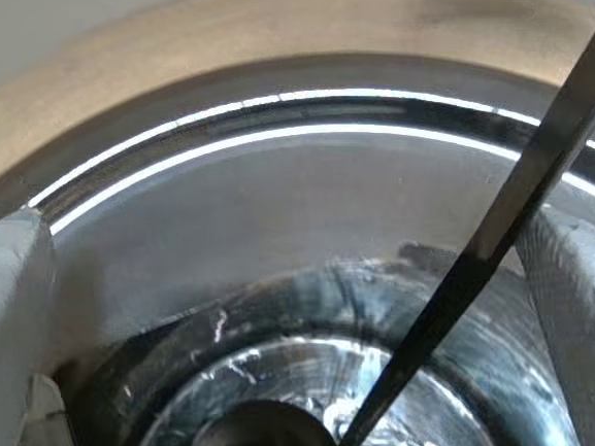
<question>The point at (372, 303) — depth? In centimetres, please.</question>
<answer>15.3cm</answer>
<question>Range to the point at (165, 220)? In centimetres, please.</question>
<answer>16.0cm</answer>
<question>What's the range from the camera to the point at (189, 54)? In centimetres, please.</question>
<answer>17.5cm</answer>
<question>Which of the point at (343, 402) and the open countertop well at (185, 31) is the camera farther from?</question>
<answer>the open countertop well at (185, 31)</answer>
<question>Work out how far the point at (536, 87) is from the open countertop well at (185, 31). In centimetres, please.</question>
<answer>9.0cm</answer>
<question>How far into the scene is the point at (100, 173), counting from the camera? In centimetres, please.</question>
<answer>16.3cm</answer>
<question>What's the length of the vector from the point at (372, 303) to the point at (189, 54)? In centimetres, please.</question>
<answer>8.0cm</answer>
